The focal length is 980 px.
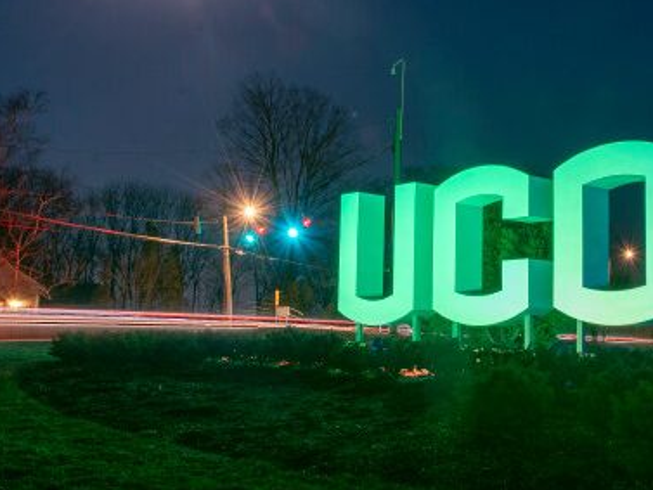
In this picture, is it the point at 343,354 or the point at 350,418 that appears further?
the point at 343,354

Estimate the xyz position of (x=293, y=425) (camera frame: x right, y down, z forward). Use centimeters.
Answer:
(-30, 182, 1001)

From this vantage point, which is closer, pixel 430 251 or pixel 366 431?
pixel 366 431

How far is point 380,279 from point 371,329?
17177 mm

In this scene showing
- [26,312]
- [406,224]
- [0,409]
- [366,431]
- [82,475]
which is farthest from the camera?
[26,312]

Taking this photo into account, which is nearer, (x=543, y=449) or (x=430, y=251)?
(x=543, y=449)

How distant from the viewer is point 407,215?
18.7 m

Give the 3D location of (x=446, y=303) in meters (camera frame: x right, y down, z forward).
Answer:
(2.23, 1.09, 17.96)

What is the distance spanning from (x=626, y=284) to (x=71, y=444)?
116 feet

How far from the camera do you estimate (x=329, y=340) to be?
15192 mm

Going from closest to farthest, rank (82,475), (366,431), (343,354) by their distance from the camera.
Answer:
(82,475), (366,431), (343,354)

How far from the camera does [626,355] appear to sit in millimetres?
10253

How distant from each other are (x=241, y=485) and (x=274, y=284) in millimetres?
39489

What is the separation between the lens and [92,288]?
62.2m

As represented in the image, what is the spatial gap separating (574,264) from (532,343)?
157 centimetres

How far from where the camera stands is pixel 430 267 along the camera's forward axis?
61.4 ft

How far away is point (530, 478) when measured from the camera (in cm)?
722

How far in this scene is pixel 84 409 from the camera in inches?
461

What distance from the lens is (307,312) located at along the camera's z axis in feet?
141

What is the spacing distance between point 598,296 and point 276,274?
31.8 m

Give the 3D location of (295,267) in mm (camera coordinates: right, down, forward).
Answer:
(-1332, 1041, 46034)

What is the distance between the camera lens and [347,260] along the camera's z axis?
20.0 metres

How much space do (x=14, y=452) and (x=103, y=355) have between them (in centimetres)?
784
